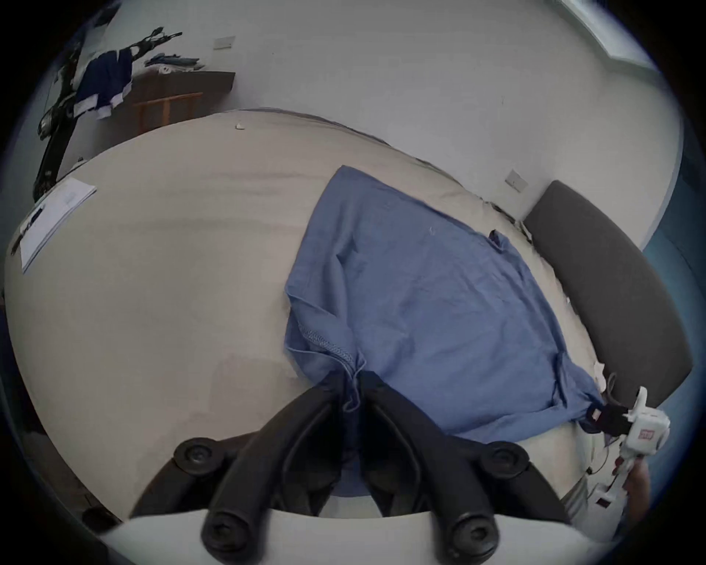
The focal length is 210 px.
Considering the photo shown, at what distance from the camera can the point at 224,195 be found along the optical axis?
0.240 metres

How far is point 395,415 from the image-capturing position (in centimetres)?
6.6

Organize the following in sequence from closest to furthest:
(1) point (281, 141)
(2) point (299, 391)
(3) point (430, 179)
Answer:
(2) point (299, 391)
(1) point (281, 141)
(3) point (430, 179)

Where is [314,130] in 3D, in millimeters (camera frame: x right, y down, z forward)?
(-159, -632, 705)

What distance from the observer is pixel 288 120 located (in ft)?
2.443

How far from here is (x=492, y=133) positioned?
86.8 centimetres

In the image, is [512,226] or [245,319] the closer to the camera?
[245,319]

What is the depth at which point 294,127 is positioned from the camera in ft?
2.138

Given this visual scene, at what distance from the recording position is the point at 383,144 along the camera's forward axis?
3.341 ft

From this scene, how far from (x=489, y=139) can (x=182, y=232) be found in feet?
4.948

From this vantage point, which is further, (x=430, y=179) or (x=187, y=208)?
(x=430, y=179)

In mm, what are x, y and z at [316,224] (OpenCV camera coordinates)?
(-47, -74, 254)

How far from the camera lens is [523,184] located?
1.024 metres

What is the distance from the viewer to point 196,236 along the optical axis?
7.11 inches

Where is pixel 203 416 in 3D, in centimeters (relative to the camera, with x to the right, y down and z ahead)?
(-9.9, 8.8, 9.6)

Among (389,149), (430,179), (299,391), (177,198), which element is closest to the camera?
(299,391)

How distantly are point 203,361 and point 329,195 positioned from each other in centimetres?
29.0

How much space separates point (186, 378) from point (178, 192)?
261mm

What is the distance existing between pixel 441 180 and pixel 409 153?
376 millimetres

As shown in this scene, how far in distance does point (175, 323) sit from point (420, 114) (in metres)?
1.381

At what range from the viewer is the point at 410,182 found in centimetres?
58.1

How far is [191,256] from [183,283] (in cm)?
3.3
